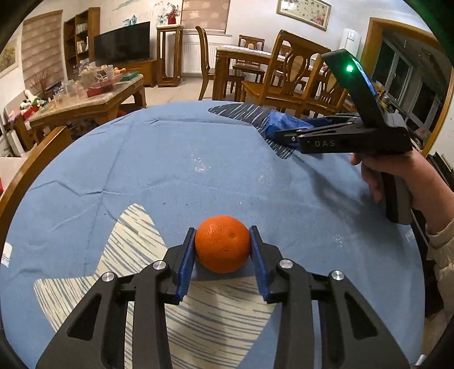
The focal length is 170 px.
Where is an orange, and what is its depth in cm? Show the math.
Location: (223, 243)
Edge pixels: (211, 217), (234, 271)
Size in the image = √((234 - 211)² + (271 - 217)²) = 59 px
Real size ≈ 3.8 cm
Depth = focal length · real size / size in the image = 170 · 3.8 / 59 = 10.9 cm
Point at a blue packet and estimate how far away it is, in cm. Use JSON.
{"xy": [280, 121], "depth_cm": 22.2}
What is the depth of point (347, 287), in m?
0.05
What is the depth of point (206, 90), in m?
2.26
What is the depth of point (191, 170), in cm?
17.2
